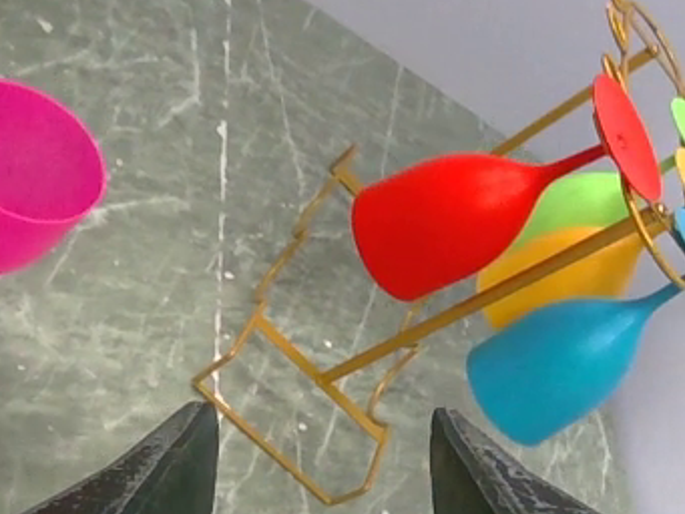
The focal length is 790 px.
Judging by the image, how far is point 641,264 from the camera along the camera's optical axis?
1113 mm

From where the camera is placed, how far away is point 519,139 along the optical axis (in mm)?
699

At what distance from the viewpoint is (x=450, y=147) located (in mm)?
1063

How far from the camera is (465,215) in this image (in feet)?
1.517

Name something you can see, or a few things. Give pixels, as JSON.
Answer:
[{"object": "golden wire rack", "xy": [292, 402]}]

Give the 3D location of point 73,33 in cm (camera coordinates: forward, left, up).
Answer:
(68.8, 23.3, 19.3)

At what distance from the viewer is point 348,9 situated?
1.003m

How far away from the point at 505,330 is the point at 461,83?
65.0 centimetres

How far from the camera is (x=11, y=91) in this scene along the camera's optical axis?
0.401 meters

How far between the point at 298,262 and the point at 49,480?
0.327 m

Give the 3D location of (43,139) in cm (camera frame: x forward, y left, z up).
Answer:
(42.1, 15.9, 6.2)

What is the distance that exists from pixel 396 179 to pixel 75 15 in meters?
0.374

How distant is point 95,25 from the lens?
71.0 centimetres

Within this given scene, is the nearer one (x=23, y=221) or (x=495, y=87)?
(x=23, y=221)

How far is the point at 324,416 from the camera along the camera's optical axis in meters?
0.664

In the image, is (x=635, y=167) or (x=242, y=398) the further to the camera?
(x=242, y=398)

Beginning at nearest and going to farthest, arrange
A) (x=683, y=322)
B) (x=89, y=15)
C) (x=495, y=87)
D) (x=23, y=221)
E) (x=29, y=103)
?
(x=23, y=221), (x=29, y=103), (x=89, y=15), (x=683, y=322), (x=495, y=87)

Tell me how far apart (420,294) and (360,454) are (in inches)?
8.80
